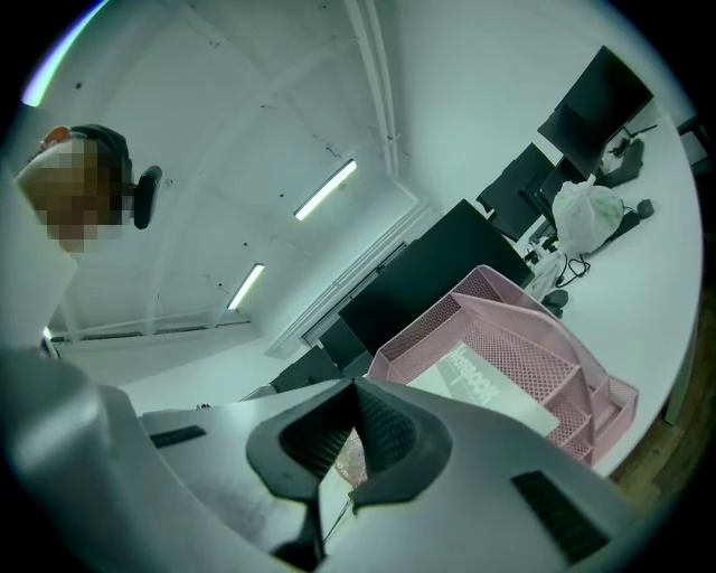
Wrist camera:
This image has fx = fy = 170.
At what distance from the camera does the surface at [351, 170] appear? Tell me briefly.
Roughly 198 cm.
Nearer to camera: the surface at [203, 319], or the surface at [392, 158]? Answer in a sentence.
The surface at [392, 158] is closer.
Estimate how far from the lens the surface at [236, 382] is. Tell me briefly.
Estimated at 255 cm.
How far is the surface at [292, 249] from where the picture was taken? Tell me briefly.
Close to 304 cm.
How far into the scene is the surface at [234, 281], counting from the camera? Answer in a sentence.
Its depth is about 271 cm.
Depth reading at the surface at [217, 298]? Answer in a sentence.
That's 267 cm.
